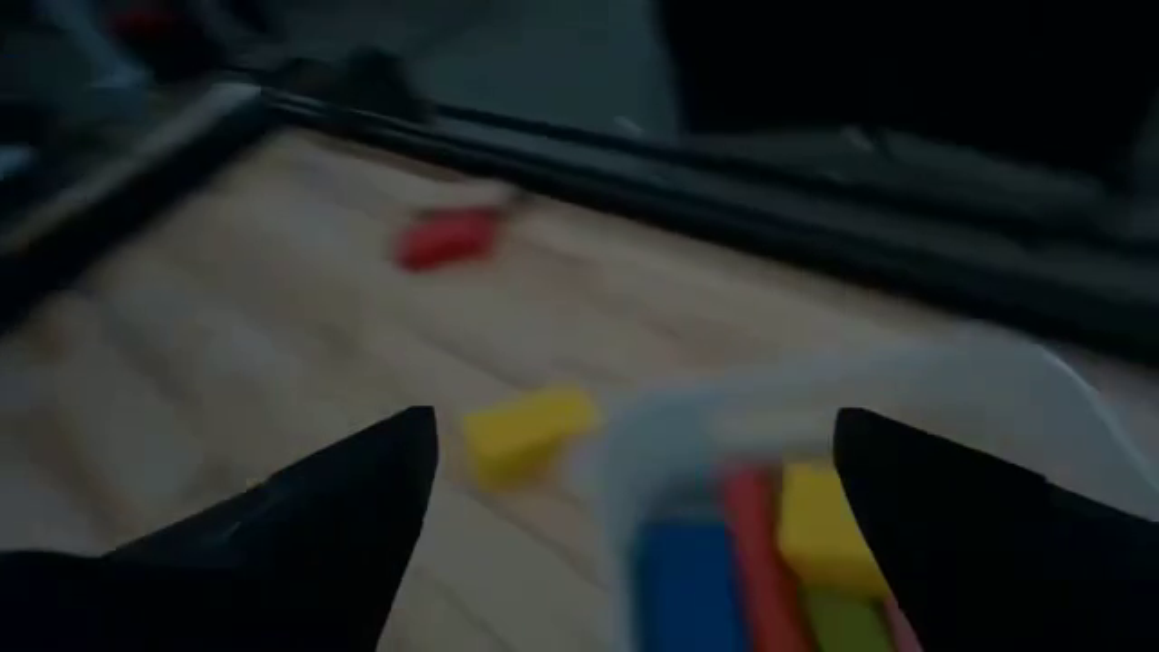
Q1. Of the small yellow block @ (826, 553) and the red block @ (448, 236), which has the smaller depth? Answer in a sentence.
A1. Of the small yellow block @ (826, 553) and the red block @ (448, 236), the shallower in depth is the small yellow block.

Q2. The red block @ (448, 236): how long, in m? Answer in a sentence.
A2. The real-world length of the red block @ (448, 236) comes to approximately 0.068 m.

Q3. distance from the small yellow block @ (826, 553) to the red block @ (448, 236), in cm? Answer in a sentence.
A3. Measured in 3D, the distance from the small yellow block @ (826, 553) to the red block @ (448, 236) is 29.0 cm.

